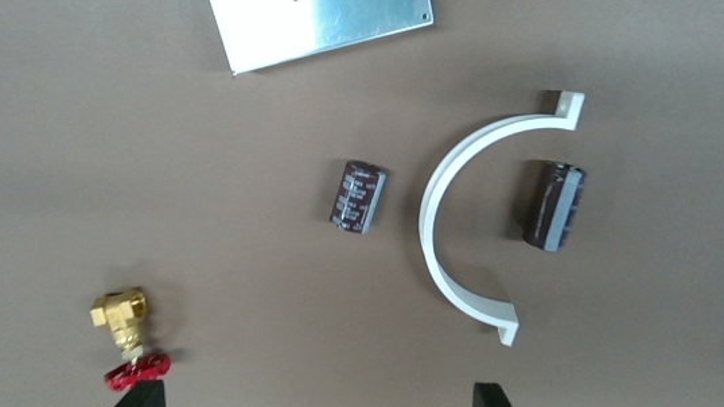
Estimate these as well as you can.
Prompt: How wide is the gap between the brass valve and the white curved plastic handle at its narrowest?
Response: 0.226 meters

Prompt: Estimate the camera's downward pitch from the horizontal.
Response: 71 degrees

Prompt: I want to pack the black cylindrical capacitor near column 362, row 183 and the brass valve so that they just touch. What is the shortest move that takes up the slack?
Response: 0.170 meters

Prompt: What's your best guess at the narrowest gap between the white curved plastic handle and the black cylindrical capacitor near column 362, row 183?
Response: 0.030 meters

